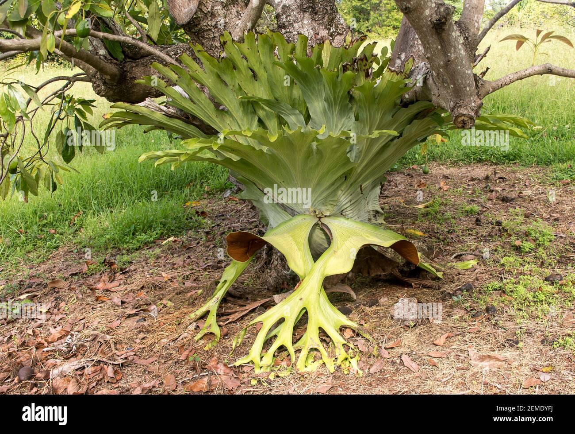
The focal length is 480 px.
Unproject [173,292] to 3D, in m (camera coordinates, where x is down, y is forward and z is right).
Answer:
(0.56, 3.57, -0.84)

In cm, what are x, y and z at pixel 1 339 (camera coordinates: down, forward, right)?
(82, 322, -190)

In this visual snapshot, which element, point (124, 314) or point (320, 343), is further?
point (124, 314)

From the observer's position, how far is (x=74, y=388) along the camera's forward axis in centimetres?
262

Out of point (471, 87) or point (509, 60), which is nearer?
point (471, 87)

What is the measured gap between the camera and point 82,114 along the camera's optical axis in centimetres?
357

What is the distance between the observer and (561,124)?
5.59 meters

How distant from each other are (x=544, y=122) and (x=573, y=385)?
4.32 m

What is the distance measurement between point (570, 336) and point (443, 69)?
1535 mm

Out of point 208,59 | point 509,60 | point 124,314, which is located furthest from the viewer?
point 509,60

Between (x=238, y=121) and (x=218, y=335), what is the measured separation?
4.35 ft

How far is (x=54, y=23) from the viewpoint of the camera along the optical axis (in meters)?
2.40

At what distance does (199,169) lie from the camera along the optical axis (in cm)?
587

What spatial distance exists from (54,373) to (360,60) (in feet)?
8.18

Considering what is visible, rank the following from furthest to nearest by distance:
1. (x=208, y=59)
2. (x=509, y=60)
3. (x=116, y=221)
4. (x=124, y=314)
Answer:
1. (x=509, y=60)
2. (x=116, y=221)
3. (x=124, y=314)
4. (x=208, y=59)

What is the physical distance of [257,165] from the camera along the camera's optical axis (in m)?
2.94

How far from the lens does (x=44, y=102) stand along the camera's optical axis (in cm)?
334

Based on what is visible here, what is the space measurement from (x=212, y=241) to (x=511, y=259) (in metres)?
2.52

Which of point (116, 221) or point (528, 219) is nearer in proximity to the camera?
point (528, 219)

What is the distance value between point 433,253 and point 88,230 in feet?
10.7

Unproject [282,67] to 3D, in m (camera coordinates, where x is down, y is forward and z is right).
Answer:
(-0.83, 2.68, -0.03)

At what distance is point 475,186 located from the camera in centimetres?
483

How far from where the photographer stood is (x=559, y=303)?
2.82m
